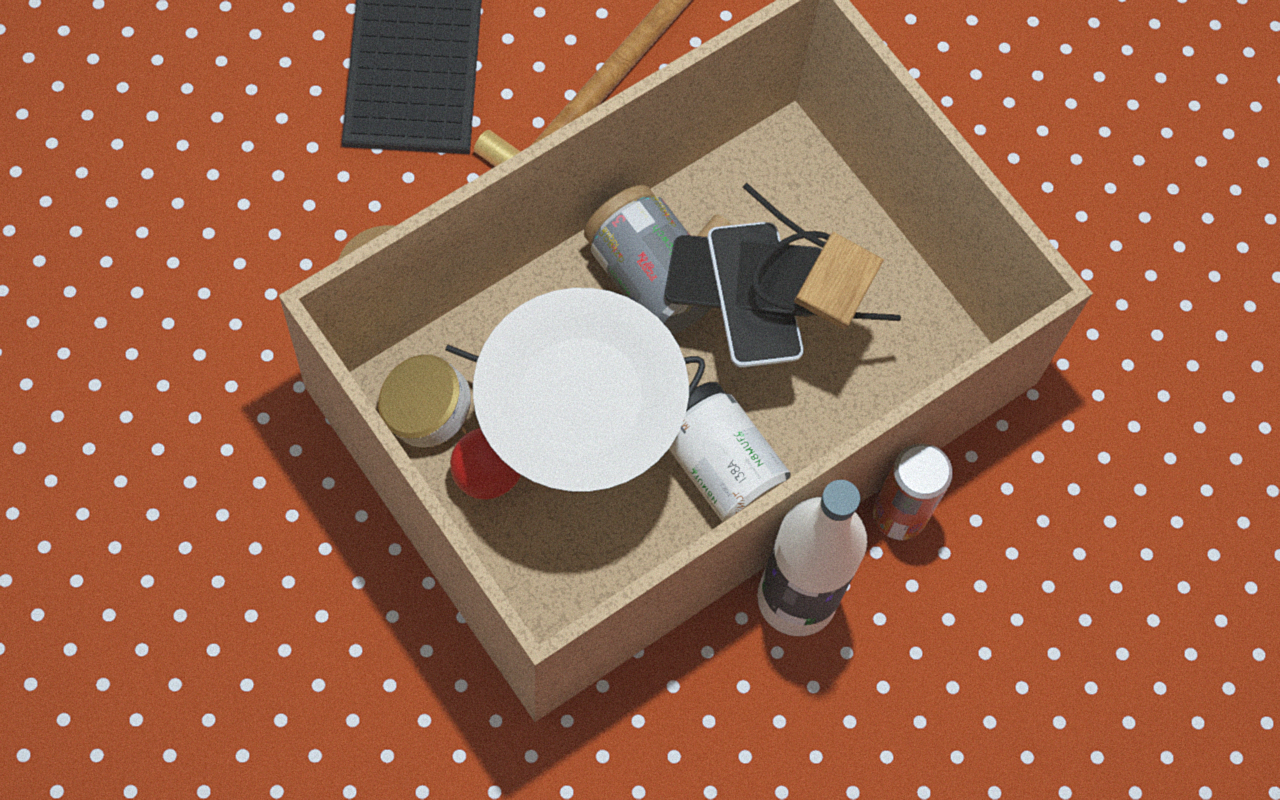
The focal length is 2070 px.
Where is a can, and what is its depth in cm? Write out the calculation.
Location: (424, 400)
Edges: (389, 374), (460, 427)
Size in pixels = √((460 - 389)² + (427 - 374)²) = 89 px
Physical size ≈ 8.9 cm
Depth = focal length × physical size / size in pixels = 2070 × 8.9 / 89 = 207.0 cm
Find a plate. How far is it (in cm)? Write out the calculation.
Location: (580, 389)
Edges: (473, 389), (687, 389)
Size in pixels = 687 - 473 = 214 px
Physical size ≈ 19.2 cm
Depth = focal length × physical size / size in pixels = 2070 × 19.2 / 214 = 185.7 cm
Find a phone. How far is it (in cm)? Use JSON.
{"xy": [774, 275], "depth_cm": 195.4}
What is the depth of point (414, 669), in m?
1.92
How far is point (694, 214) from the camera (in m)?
2.10
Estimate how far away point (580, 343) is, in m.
1.89
